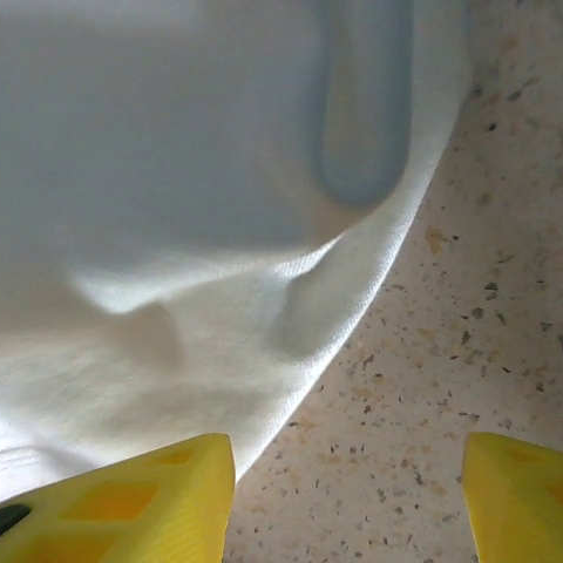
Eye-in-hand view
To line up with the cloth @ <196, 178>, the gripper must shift left.
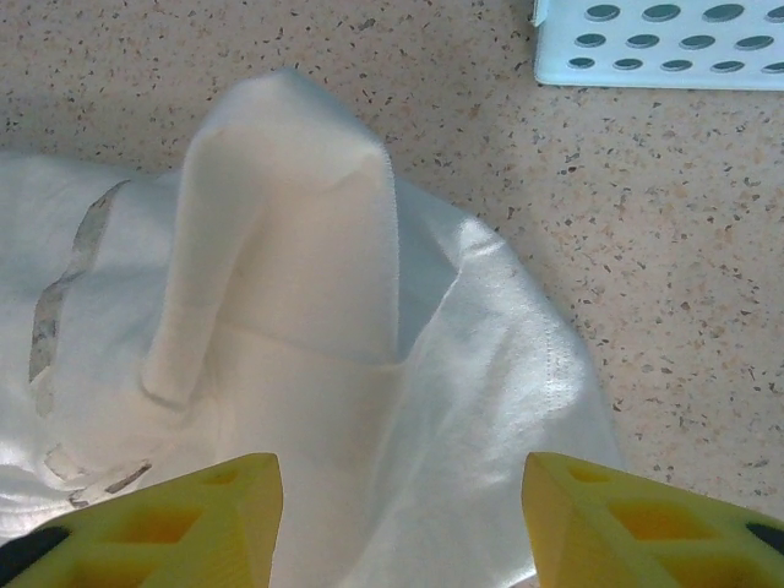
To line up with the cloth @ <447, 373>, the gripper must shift right.
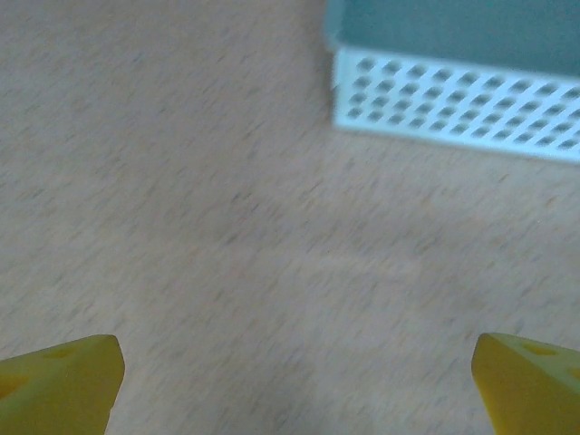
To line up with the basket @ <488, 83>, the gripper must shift right.
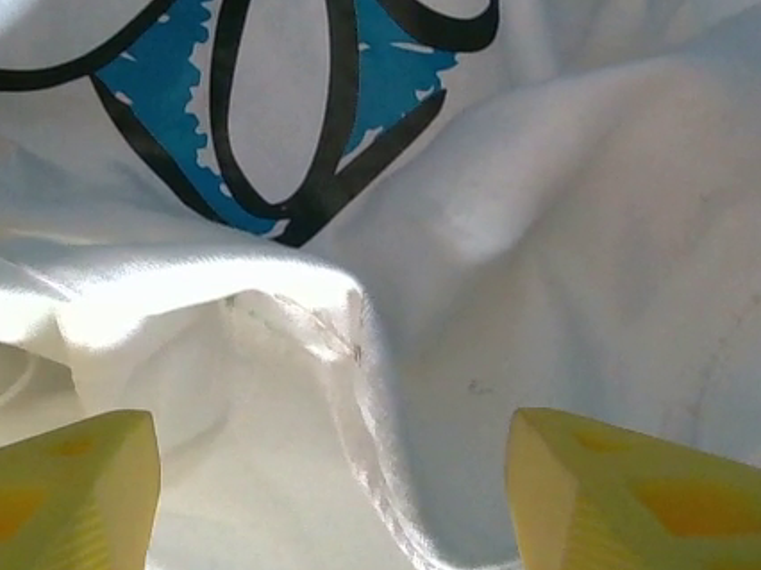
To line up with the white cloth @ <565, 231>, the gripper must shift right.
